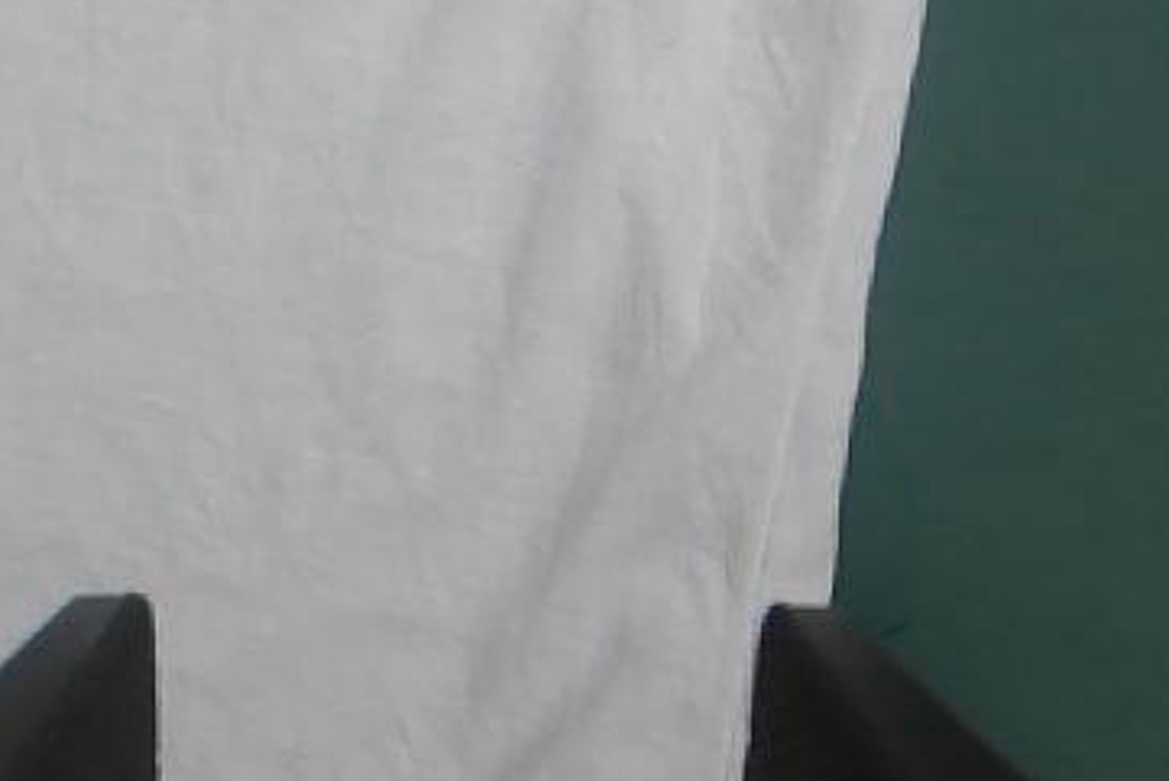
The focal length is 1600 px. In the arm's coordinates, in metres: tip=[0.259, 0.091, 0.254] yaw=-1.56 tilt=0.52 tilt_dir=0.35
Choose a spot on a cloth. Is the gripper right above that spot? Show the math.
Cloth: at (218, 102)
Spot straight below the gripper: (609, 597)
Gap right in the picture: about -0.076 m
Gap up in the picture: about 0.093 m
Picture right, in the arm's axes = (cos(yaw), sin(yaw)) = (cos(-1.56), sin(-1.56)) = (0.011, -1.000)
Picture up, in the arm's axes = (-sin(yaw), cos(yaw)) = (1.000, 0.011)
Move = gap right * picture right + gap up * picture up = -0.076 * (0.011, -1.000) + 0.093 * (1.000, 0.011) = (0.092, 0.077) m
New position = tip + move = (0.259, 0.091) + (0.092, 0.077) = (0.351, 0.168) m
Distance to move = sqrt(0.092^2 + 0.077^2) = 0.120 m
Lined up (within 0.02 m)? 0.120 >= 0.02, so no
